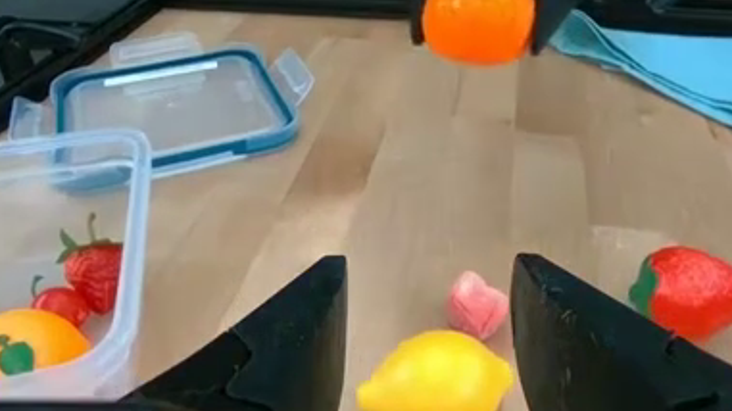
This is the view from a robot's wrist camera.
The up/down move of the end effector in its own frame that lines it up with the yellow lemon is 0.102 m down.
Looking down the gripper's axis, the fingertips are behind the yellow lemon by 0.099 m.
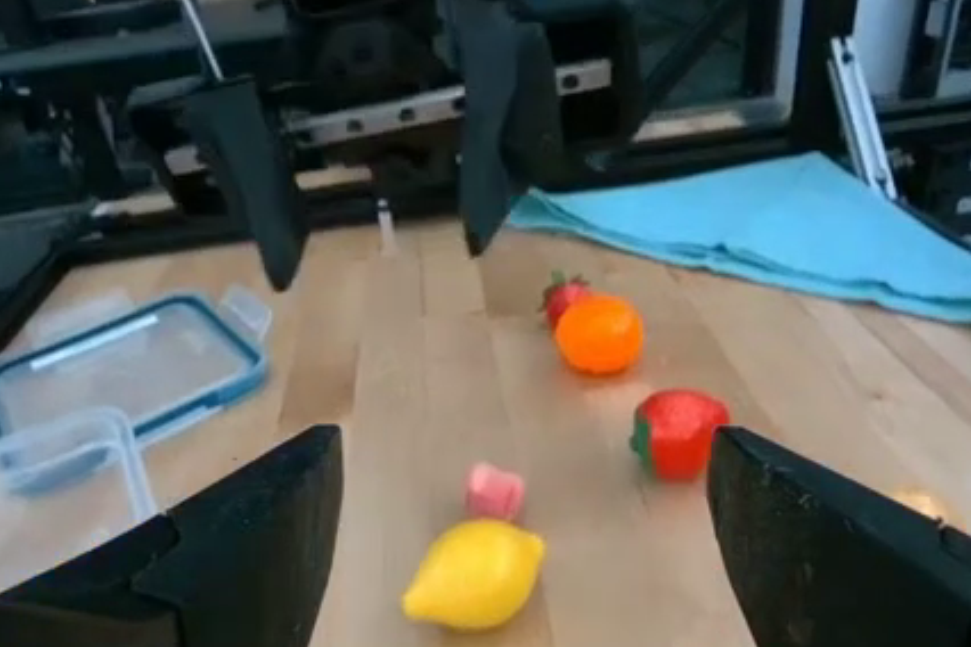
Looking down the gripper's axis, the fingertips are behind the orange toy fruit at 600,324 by 0.326 m.
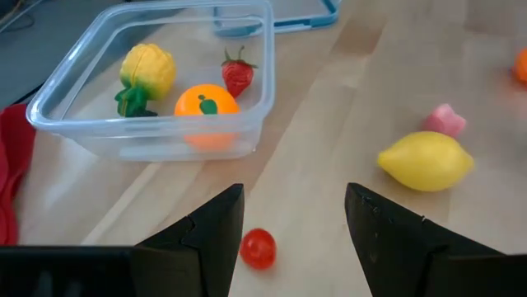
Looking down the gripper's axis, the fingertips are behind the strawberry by 0.176 m.
